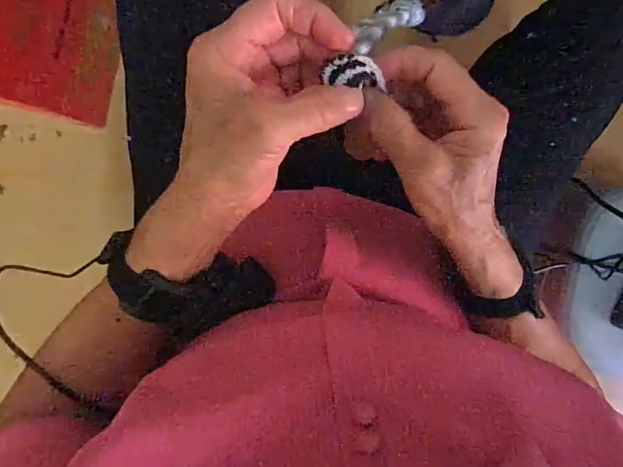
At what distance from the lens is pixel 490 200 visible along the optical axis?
0.253m

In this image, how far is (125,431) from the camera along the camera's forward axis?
8.28 inches

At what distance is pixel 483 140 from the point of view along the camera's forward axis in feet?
0.760

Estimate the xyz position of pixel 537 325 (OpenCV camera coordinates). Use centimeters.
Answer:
(17.2, 7.0, 32.1)

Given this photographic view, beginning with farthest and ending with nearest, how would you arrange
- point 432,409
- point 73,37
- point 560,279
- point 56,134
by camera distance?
1. point 56,134
2. point 73,37
3. point 560,279
4. point 432,409

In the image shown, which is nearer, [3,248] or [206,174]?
[206,174]

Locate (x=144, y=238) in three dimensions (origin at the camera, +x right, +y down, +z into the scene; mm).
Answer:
(-89, 3, 260)

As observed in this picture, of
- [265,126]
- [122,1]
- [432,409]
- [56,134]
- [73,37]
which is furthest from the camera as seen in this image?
[56,134]

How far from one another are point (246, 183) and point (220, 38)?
70 millimetres

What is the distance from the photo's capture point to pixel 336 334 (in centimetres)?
28.1

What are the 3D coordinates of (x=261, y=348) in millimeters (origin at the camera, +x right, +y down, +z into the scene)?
(-28, 68, 270)

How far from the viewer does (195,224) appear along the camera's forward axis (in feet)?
0.808

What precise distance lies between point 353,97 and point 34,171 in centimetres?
81.6

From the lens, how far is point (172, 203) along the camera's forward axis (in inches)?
9.65

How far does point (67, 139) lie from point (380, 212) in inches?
28.80

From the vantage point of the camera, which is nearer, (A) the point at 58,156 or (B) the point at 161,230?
(B) the point at 161,230

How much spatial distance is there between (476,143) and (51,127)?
83.0 cm

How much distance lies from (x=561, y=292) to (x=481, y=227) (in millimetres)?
385

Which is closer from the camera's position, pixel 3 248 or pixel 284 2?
pixel 284 2

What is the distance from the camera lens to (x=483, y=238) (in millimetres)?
262

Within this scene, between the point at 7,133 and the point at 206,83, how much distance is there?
80.8cm

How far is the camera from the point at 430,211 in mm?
246

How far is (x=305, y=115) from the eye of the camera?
22.3cm
